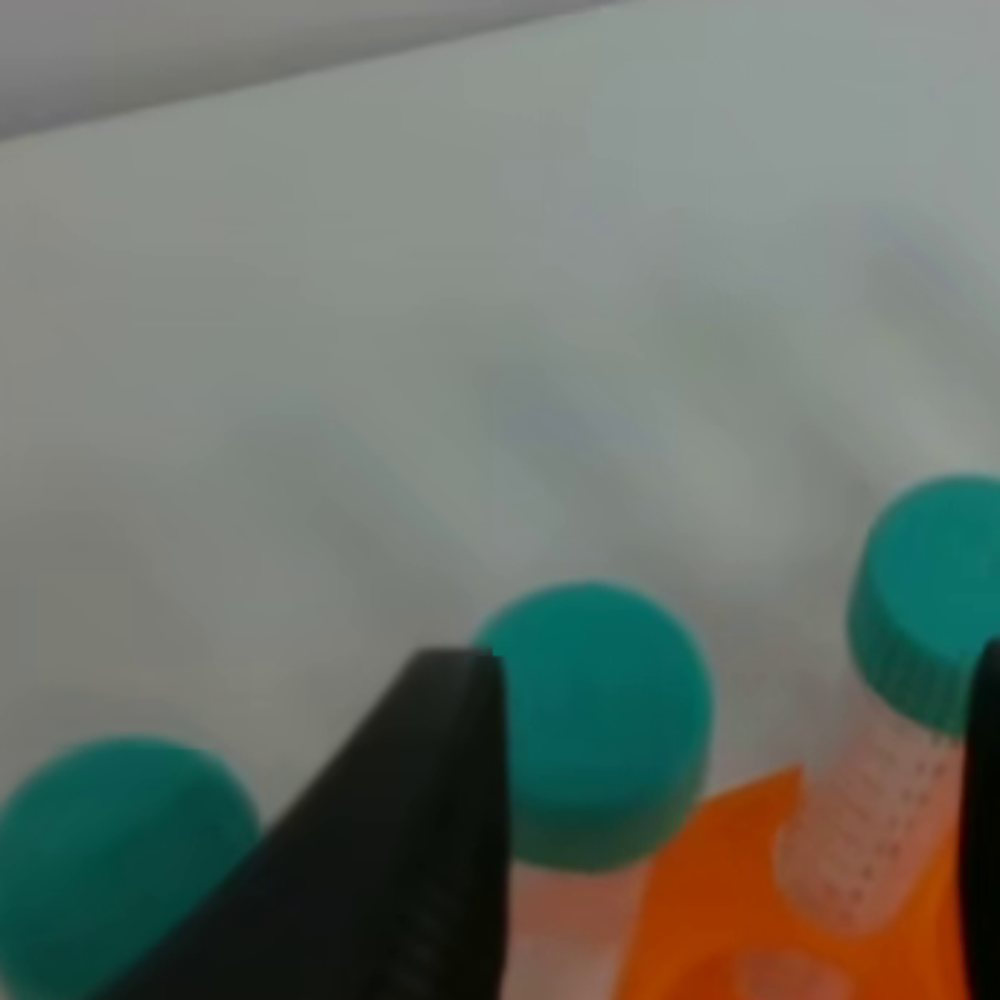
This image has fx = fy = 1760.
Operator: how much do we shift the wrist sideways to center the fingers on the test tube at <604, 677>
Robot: 1.2 cm left
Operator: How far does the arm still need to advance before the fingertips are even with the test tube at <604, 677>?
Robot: 4.1 cm
